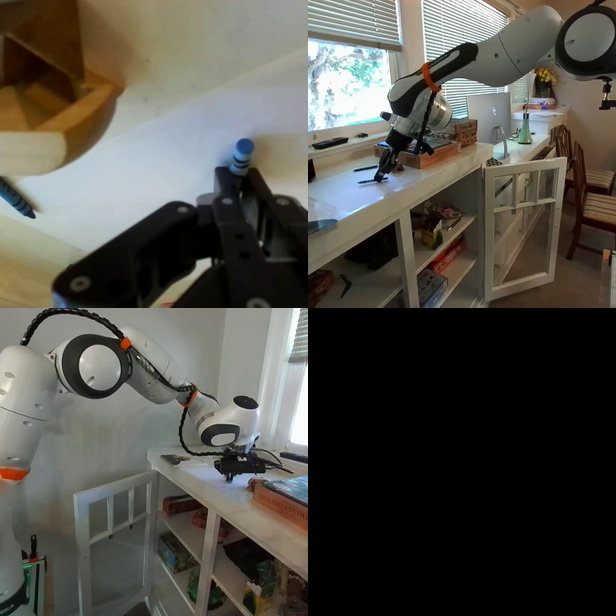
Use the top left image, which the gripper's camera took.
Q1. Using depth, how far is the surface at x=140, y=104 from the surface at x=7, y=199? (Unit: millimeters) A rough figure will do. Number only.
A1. 127

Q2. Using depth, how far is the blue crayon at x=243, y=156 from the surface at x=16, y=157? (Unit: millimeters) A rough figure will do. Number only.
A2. 93

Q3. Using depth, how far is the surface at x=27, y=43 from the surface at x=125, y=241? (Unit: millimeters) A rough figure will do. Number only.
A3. 68

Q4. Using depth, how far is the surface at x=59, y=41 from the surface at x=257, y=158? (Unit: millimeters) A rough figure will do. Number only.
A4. 105

